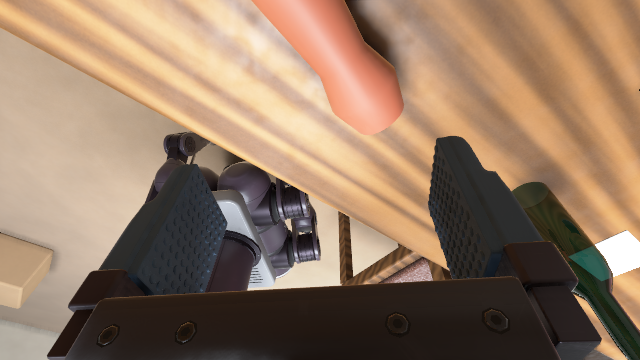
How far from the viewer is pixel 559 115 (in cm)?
38.9

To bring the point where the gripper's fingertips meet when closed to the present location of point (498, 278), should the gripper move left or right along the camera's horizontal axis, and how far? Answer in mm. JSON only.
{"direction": "right", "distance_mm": 37}

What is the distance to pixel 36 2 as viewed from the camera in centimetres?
31.8

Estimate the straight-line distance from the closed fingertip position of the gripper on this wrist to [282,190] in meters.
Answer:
0.75

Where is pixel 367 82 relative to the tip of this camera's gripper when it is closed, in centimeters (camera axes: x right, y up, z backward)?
(4.7, 9.7, -16.1)

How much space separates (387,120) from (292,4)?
0.472 feet

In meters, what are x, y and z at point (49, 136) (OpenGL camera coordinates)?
(-1.229, 0.198, -1.375)

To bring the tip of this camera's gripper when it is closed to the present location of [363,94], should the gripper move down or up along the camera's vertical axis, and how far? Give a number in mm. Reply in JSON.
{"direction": "up", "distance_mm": 86}

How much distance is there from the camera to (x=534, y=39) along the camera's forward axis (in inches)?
12.98

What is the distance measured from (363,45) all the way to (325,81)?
4.9 centimetres

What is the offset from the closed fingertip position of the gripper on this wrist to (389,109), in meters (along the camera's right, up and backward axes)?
(0.073, 0.075, -0.182)

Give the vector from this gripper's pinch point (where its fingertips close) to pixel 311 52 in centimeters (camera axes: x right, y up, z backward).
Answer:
(-0.7, 12.0, -14.9)

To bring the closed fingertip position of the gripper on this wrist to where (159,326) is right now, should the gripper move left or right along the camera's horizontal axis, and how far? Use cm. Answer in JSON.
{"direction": "left", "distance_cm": 3.4}

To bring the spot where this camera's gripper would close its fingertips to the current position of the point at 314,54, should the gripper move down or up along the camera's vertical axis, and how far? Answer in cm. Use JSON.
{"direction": "up", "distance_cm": 11.9}

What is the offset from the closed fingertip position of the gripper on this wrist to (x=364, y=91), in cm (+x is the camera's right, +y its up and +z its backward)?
(4.4, 8.9, -16.4)

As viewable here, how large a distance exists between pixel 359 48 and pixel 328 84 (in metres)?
0.04

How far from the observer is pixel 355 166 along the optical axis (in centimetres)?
45.2

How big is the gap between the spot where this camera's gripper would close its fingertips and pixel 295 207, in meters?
0.73

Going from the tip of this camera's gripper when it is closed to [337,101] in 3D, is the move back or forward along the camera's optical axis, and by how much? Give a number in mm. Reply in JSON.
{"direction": "forward", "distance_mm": 181}

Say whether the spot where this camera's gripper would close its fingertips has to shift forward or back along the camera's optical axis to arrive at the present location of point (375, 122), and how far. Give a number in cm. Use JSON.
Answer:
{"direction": "forward", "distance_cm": 18.8}
